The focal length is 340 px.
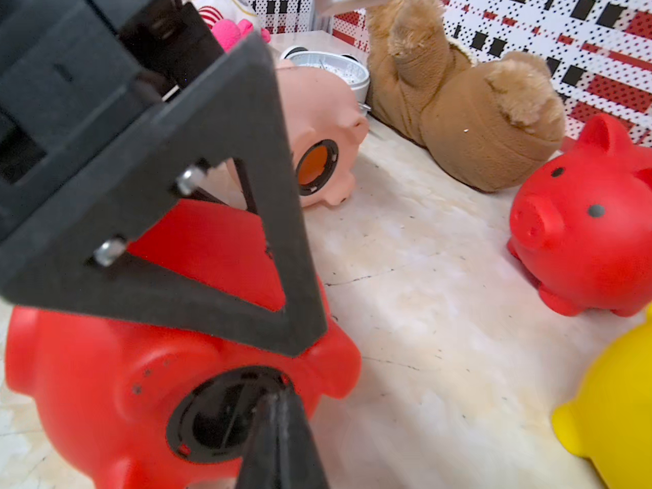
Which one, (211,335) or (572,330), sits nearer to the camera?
(211,335)

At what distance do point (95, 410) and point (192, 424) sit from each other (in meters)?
0.027

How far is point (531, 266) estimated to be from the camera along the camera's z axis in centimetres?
27.9

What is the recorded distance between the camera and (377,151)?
402 mm

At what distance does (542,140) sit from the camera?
0.324 metres

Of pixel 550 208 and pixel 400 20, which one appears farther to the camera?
pixel 400 20

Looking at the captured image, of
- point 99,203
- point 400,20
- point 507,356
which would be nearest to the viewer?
point 99,203

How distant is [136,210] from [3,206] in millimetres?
22

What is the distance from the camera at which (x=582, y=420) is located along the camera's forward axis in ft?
0.652

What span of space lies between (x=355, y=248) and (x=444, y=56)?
200 millimetres

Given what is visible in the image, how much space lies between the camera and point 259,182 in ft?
0.235

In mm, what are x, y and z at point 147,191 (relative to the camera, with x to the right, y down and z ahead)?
(-33, -9, 60)

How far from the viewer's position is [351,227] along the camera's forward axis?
300 millimetres

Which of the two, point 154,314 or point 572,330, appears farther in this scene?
point 572,330

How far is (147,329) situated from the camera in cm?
8.5

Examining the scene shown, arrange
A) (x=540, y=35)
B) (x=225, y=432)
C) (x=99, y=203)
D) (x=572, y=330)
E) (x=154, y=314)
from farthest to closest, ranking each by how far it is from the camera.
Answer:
1. (x=540, y=35)
2. (x=572, y=330)
3. (x=225, y=432)
4. (x=154, y=314)
5. (x=99, y=203)

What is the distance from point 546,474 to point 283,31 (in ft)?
2.547

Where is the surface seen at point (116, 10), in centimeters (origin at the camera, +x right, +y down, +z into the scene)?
(-3.7, -3.8, 5.4)

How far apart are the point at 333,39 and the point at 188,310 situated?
75.6cm

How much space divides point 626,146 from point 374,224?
166 millimetres

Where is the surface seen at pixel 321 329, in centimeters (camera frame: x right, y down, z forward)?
(-0.2, 2.4, 10.8)

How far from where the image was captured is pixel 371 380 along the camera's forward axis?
211mm

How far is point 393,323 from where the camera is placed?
0.243 meters
